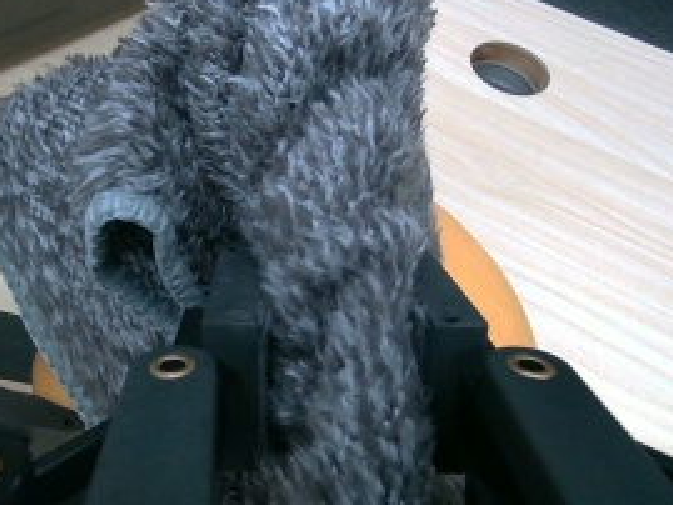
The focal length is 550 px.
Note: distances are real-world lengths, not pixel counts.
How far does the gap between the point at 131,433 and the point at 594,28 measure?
0.421 metres

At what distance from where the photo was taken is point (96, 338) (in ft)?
0.299

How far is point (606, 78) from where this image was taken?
35.9 cm

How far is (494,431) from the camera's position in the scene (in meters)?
0.068

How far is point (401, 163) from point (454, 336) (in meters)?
0.028

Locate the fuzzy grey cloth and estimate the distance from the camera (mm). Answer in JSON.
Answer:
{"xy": [271, 171], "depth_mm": 84}

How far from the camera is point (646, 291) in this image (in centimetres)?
27.6

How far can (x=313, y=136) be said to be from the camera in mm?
84

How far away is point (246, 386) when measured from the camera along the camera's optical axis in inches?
2.91

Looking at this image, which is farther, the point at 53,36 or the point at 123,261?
the point at 53,36

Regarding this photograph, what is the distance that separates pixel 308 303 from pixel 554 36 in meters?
0.364

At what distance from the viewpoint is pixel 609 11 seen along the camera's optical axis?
1624mm

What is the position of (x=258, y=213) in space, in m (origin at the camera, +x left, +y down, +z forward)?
(0.012, -0.006, 0.083)

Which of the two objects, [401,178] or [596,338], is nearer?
[401,178]

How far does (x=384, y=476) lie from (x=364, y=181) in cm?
4.1

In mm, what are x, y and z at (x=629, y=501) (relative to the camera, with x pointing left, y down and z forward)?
(-26, 23, 53)

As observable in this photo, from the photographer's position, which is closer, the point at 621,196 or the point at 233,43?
the point at 233,43

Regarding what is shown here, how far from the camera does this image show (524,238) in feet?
0.914
